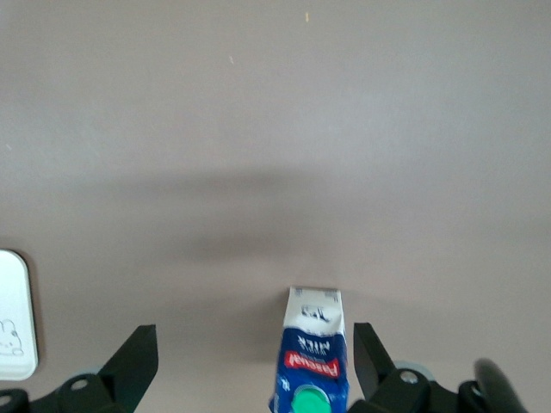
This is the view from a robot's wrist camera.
fingertips to the green cap at (308, 400)	41 millimetres to the right, 138 millimetres down and 132 millimetres forward.
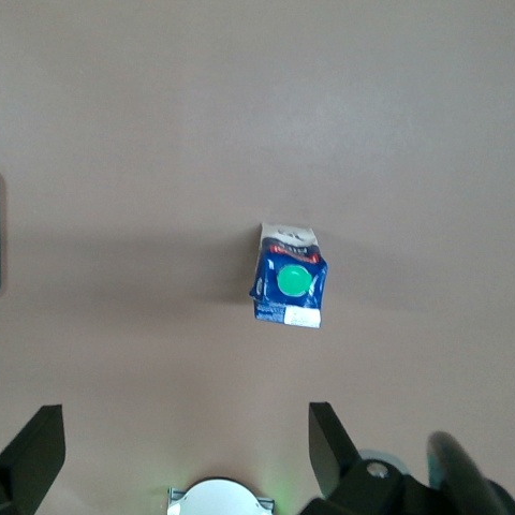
fingertips to the green cap at (293, 276)	97 millimetres to the right, 9 millimetres up and 278 millimetres forward.
